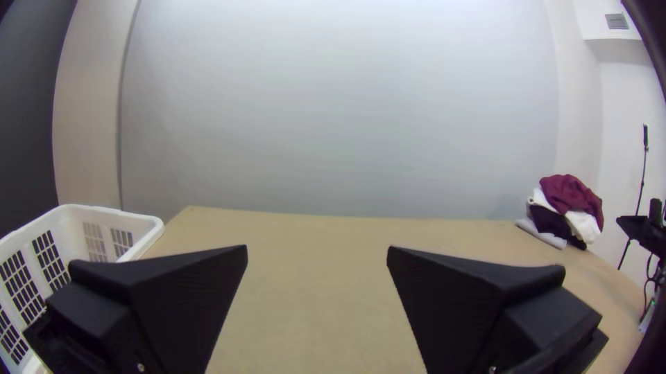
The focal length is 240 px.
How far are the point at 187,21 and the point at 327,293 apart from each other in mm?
807

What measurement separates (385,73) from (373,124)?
0.16 meters

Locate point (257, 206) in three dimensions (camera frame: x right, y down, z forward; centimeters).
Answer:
(-17.2, 4.4, 69.2)

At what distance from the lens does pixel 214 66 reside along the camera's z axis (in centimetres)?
57.2

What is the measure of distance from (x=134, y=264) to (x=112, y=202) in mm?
946

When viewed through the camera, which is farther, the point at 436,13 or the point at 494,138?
the point at 494,138

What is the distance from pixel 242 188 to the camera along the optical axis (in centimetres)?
67.4

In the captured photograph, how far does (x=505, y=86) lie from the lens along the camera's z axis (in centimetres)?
62.2

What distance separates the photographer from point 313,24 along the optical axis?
0.56m

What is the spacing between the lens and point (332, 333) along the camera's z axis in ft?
0.72

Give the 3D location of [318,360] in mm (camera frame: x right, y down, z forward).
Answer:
(2, 160, 185)

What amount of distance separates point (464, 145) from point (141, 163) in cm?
107.2

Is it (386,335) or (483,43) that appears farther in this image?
(483,43)

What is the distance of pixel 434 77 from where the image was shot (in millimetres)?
613

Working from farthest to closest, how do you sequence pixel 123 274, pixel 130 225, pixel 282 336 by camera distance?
pixel 130 225, pixel 282 336, pixel 123 274

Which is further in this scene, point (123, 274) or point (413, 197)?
point (413, 197)

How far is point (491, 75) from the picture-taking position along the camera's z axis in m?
0.61

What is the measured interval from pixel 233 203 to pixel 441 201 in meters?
0.67

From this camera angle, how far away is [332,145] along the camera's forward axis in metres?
0.66

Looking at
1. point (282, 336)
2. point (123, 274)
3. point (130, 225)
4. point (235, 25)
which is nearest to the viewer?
point (123, 274)

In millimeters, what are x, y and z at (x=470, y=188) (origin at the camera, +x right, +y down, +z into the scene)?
(549, -11, 725)

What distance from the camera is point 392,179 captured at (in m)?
0.70

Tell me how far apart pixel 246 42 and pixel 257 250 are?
55.8 cm
